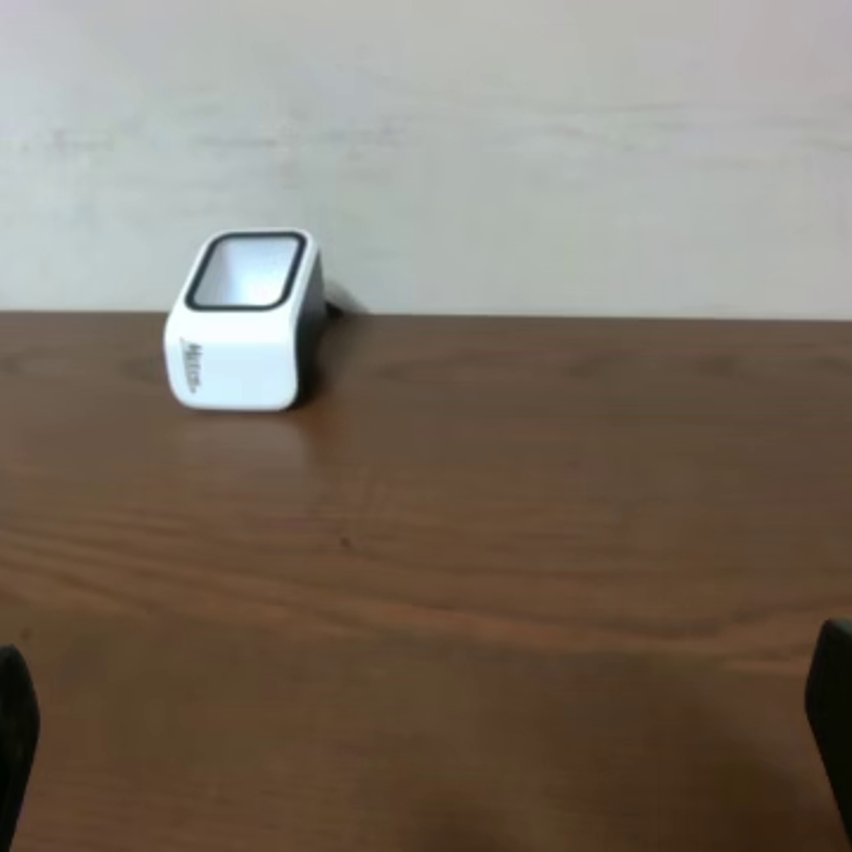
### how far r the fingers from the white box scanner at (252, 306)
~412 mm

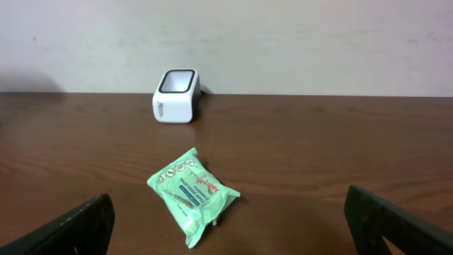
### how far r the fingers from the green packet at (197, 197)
~193 mm

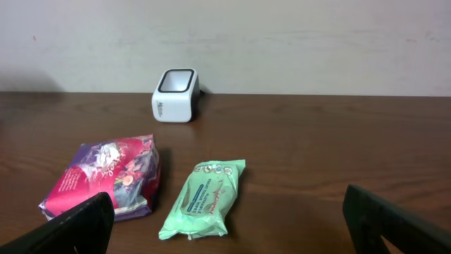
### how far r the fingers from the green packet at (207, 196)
~193 mm

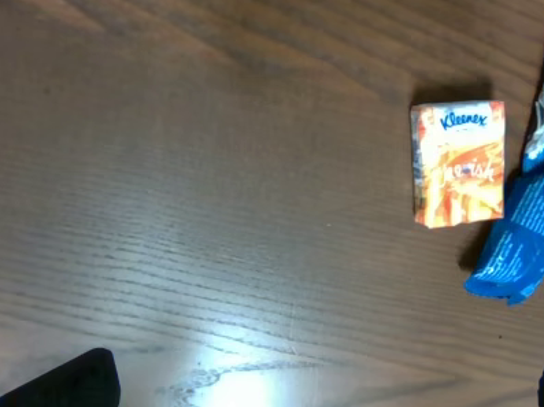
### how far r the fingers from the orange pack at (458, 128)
~200 mm

